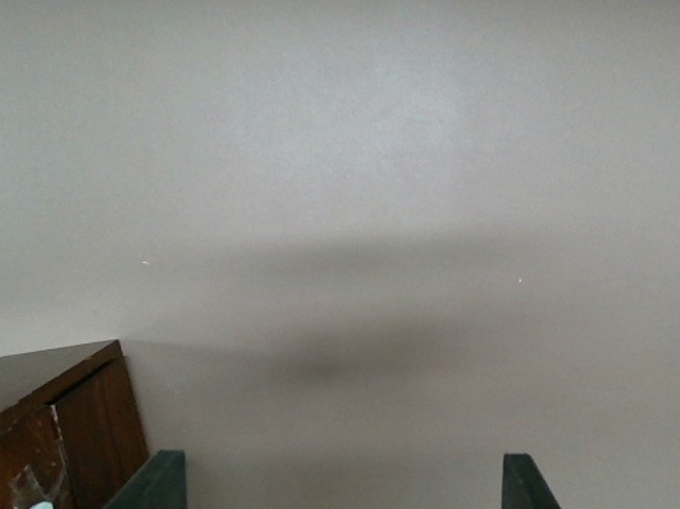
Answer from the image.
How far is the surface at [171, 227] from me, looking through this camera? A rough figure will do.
about 49 centimetres
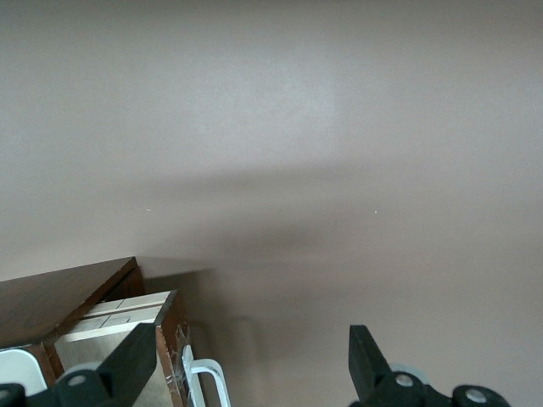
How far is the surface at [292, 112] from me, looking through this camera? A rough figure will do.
about 46 centimetres
